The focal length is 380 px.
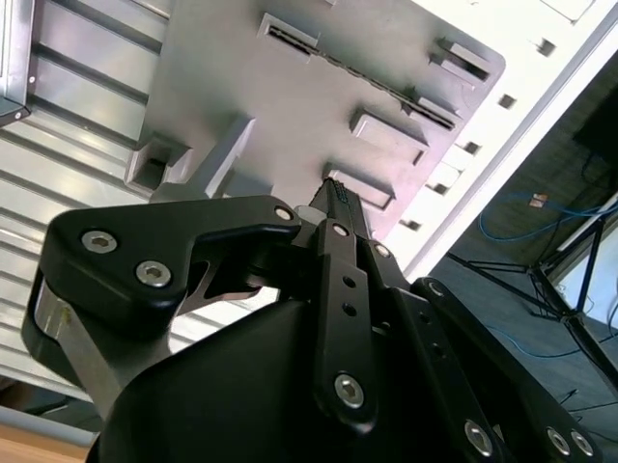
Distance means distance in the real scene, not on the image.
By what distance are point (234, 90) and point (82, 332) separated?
0.763ft

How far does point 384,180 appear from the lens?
303mm

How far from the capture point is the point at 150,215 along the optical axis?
90 millimetres

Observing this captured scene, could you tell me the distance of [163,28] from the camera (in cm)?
25.9

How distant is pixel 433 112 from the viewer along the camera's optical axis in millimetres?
252

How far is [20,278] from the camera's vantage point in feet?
1.257

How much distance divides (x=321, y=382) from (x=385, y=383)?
22mm

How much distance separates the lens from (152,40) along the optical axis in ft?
0.864

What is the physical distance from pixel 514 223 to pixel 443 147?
1.149 metres

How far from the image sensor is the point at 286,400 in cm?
6.7

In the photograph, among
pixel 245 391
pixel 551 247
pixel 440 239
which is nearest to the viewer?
pixel 245 391

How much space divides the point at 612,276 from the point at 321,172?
134.2 cm

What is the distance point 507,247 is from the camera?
1320 millimetres

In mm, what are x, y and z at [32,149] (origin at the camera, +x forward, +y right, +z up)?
(310, -226, 64)

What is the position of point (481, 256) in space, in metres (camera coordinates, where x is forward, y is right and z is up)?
(1.345, 0.613, -0.098)

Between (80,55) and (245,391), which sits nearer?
(245,391)

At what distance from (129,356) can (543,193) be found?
1388mm

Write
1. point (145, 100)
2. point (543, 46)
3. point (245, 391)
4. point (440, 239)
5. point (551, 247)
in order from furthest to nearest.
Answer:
1. point (551, 247)
2. point (440, 239)
3. point (145, 100)
4. point (543, 46)
5. point (245, 391)

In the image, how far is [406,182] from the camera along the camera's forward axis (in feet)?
0.996

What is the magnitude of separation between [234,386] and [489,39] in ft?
0.909

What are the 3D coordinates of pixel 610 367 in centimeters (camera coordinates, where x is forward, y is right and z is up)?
(91.6, 73.4, -33.6)

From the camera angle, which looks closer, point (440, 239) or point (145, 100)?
point (145, 100)

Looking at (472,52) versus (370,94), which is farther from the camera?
(370,94)
